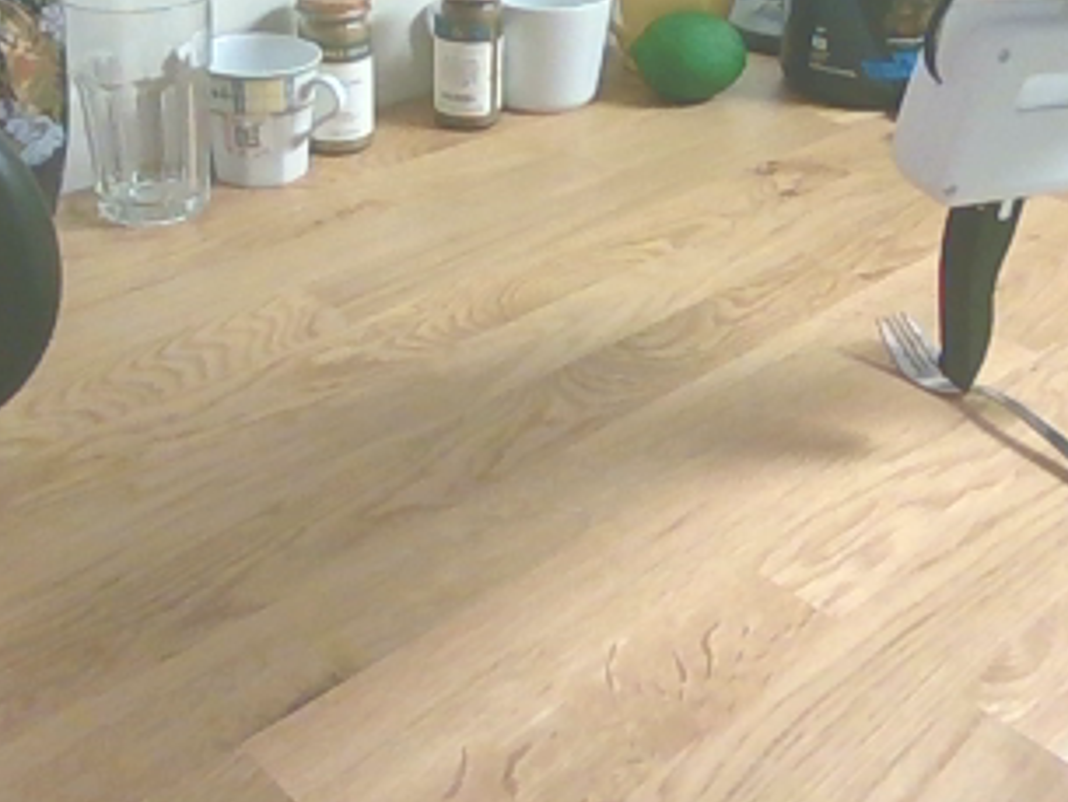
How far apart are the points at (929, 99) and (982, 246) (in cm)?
7.7
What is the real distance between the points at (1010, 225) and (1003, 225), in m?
0.004
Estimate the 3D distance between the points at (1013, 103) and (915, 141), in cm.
4.0
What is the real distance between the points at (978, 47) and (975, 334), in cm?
14.1
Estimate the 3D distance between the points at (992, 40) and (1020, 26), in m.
0.013
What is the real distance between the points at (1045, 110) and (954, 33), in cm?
5.3
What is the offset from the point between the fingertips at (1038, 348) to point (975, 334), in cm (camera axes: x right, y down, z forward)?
-4.1, -1.0, -3.8
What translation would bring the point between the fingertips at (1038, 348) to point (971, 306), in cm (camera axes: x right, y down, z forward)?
-4.3, -2.2, -4.1
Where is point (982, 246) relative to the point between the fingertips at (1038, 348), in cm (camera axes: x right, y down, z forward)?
-4.4, -4.8, -5.9
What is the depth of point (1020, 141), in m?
0.541
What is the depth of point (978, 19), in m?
0.517
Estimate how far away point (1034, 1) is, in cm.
53.0
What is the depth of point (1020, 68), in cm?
52.4
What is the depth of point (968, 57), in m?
0.515
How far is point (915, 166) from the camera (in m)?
0.540
